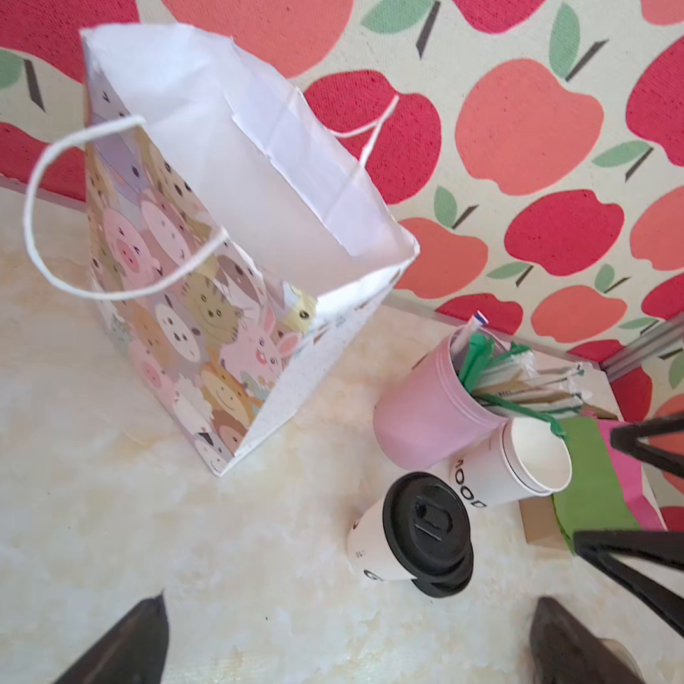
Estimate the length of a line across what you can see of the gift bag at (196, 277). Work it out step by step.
Physical size ~ 28.3 cm
Endpoints: (152, 391), (277, 73)
Size in the image = sqrt((277 - 152)**2 + (391 - 73)**2) = 342 px
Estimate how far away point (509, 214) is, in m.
0.61
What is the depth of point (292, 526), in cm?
44.1
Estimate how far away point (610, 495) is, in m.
0.64
